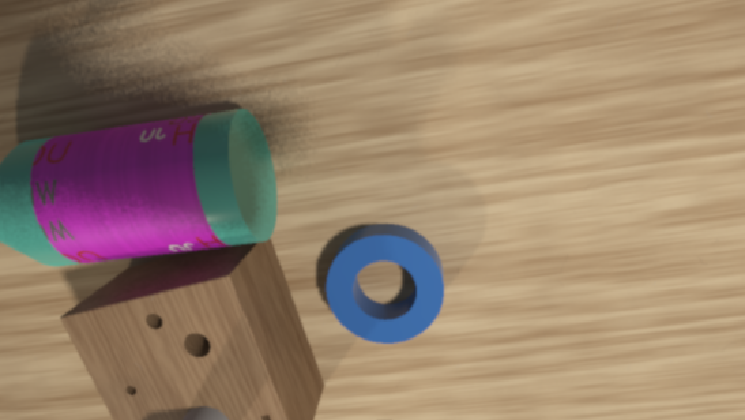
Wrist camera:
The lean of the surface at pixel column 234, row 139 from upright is 1°.
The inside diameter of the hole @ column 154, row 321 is 0.8 cm.
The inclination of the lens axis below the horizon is 73°.
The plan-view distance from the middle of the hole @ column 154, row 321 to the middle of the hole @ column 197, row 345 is 2.1 cm.
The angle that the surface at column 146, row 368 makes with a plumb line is 90°.
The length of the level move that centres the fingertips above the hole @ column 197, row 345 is 11.9 cm.
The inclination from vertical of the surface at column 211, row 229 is 57°.
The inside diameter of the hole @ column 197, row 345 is 1.2 cm.
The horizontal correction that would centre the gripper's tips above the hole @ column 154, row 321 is 13.0 cm.
